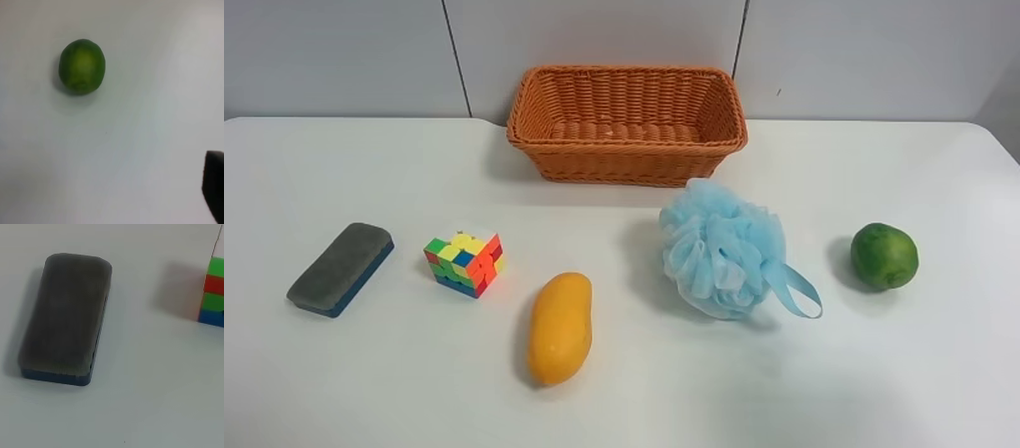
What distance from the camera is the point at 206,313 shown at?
0.322m

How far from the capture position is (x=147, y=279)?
13.64 inches

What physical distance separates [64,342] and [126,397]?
0.048m

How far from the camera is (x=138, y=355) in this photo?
1.035ft

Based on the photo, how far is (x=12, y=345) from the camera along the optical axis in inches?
12.53

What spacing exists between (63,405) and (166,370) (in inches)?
2.45

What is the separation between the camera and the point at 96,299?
0.325 m

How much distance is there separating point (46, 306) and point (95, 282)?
0.034 metres

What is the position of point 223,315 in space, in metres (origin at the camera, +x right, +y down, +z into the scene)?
(0.065, -0.012, 0.321)

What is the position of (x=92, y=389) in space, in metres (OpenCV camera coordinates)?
(-0.011, 0.030, 0.302)

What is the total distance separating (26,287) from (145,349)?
87 mm

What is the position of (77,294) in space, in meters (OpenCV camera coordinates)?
(-0.021, -0.025, 0.326)

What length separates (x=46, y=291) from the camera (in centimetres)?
32.6

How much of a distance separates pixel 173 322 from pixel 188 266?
0.148 feet

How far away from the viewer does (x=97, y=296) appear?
32.6 centimetres

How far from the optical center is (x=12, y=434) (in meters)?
0.287

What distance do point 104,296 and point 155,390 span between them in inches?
2.62

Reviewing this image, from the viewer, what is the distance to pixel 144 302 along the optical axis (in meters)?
0.336
